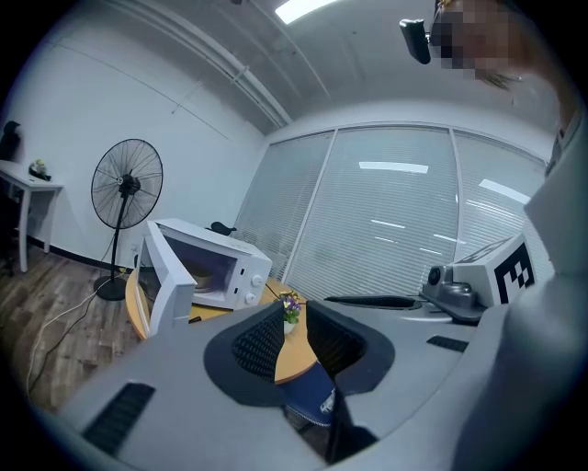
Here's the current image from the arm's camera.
Which is nearest the camera out of pixel column 414, row 245 and pixel column 276, row 171?
pixel column 414, row 245

So which is further, pixel column 378, row 268 or pixel column 198, row 183?
pixel column 198, row 183

Which is farther away in this picture, pixel column 259, row 211 or pixel column 413, row 244?
pixel column 259, row 211

Tell me if pixel column 370, row 115 is nearer to the camera than 0.5 m.
Nope

what is distance between pixel column 259, row 211 and pixel column 413, row 244
Give it in meters. No need to be exact. Just the number.
1.48

